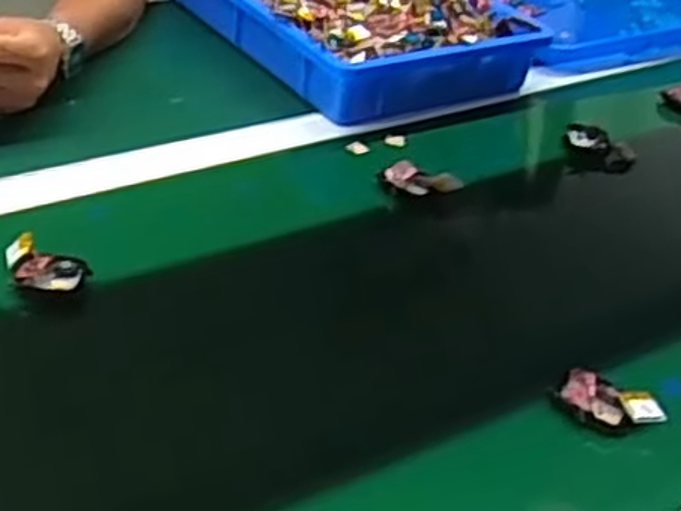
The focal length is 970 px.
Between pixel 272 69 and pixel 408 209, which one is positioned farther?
pixel 272 69

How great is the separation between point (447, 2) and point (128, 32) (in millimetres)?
304

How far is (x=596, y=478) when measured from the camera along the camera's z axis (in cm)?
56.1

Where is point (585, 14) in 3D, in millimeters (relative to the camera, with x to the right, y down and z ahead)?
(302, -301, 1237)

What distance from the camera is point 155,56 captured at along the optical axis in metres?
0.914

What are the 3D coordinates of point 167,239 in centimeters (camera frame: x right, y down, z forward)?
(-12.6, -1.1, 70.0)

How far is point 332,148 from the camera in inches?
32.28

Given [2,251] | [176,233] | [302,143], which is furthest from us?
[302,143]

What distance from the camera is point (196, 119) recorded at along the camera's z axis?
811 millimetres

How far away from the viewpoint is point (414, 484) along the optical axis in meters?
0.534

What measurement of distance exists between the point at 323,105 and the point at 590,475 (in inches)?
15.69

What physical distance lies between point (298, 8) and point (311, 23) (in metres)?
0.040

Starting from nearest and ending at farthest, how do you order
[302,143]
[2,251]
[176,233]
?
[2,251] → [176,233] → [302,143]

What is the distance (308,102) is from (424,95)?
0.100m

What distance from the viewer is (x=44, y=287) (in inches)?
23.75

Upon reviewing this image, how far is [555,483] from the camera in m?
0.547

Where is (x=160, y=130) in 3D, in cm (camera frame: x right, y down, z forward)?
(-15.0, -10.5, 79.2)

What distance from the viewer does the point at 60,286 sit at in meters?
0.607

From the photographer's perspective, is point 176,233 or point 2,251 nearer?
point 2,251

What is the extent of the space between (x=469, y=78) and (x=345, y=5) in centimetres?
13.9

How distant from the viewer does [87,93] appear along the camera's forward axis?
2.688 ft

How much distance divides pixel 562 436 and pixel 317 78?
381 millimetres

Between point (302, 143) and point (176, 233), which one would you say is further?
point (302, 143)
